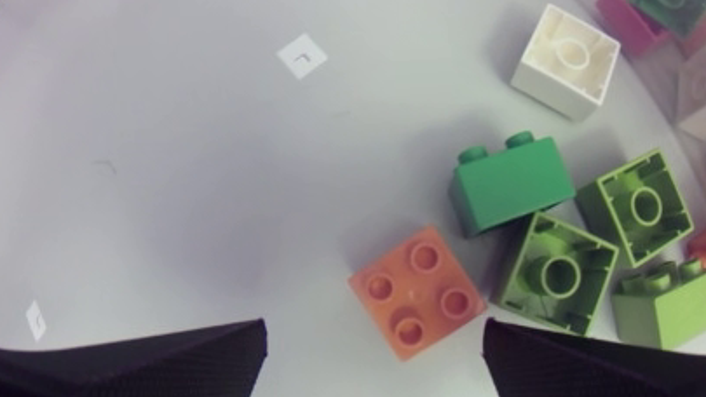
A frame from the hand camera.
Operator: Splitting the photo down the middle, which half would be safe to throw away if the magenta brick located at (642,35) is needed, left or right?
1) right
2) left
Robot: 2) left
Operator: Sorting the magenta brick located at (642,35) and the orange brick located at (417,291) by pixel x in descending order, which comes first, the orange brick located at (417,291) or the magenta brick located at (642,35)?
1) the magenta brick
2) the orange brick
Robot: 1) the magenta brick
